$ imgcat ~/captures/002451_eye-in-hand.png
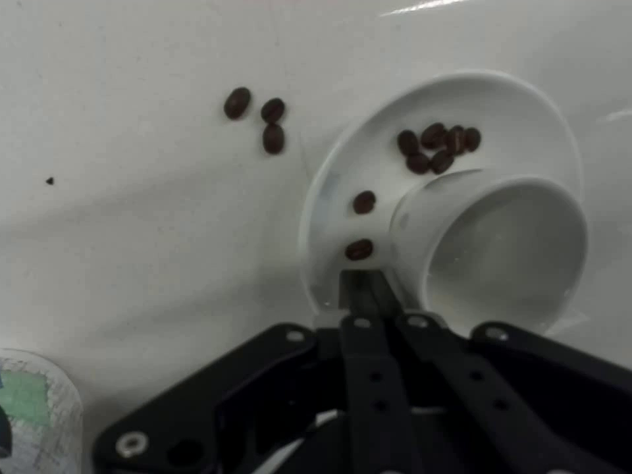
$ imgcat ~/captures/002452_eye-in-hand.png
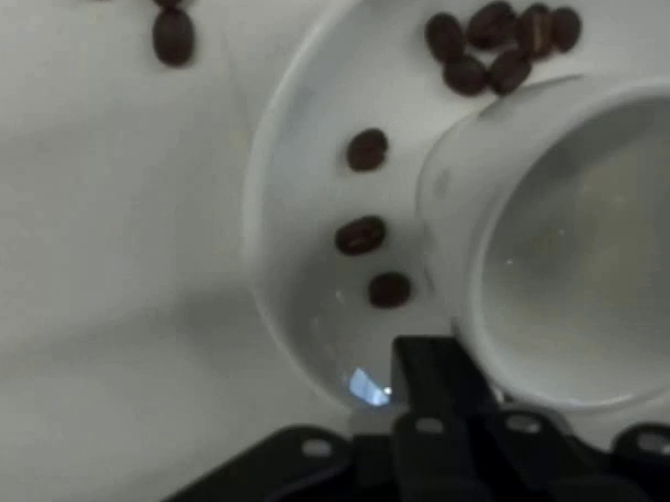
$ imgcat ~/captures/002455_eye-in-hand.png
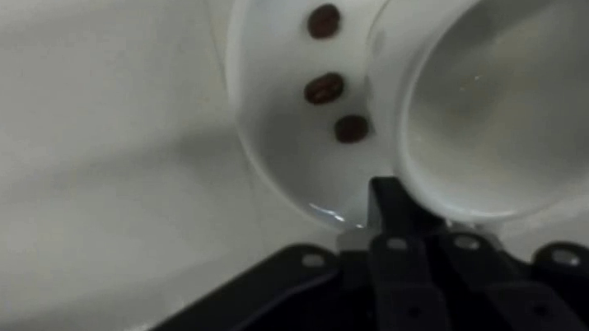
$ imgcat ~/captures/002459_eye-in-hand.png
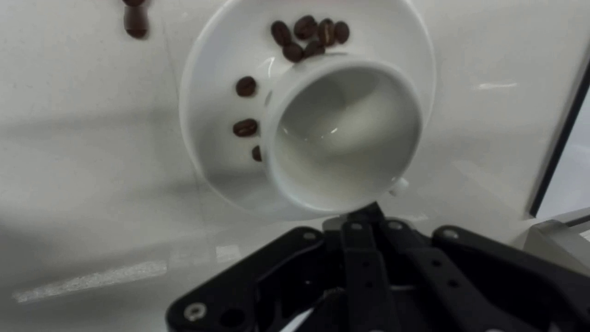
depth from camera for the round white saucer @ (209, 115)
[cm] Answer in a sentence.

I'd estimate 16.1 cm.

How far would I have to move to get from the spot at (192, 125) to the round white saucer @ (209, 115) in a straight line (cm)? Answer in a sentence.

I get 0.9 cm.

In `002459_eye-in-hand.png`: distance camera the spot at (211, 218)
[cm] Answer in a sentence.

The camera is 19.7 cm from the spot at (211, 218).

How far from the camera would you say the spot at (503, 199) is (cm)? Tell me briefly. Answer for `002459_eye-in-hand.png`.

Around 25.5 cm.

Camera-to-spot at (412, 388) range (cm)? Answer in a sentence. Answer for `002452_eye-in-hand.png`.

The depth is 14.5 cm.

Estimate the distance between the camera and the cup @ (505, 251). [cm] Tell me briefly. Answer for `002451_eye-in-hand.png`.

Looks like 20.7 cm.

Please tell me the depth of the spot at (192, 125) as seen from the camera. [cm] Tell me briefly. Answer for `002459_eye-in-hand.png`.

Roughly 16.1 cm from the viewpoint.

